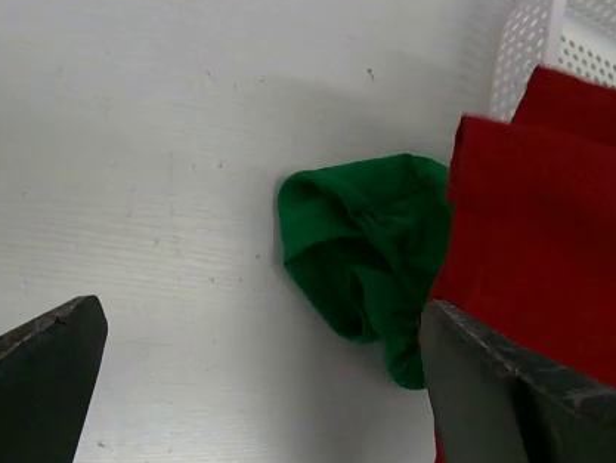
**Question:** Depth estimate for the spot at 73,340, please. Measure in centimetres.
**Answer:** 12.8cm

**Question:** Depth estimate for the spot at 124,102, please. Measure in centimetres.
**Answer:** 34.8cm

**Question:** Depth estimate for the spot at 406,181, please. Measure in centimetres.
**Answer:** 41.0cm

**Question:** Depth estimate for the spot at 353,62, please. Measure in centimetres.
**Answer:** 42.9cm

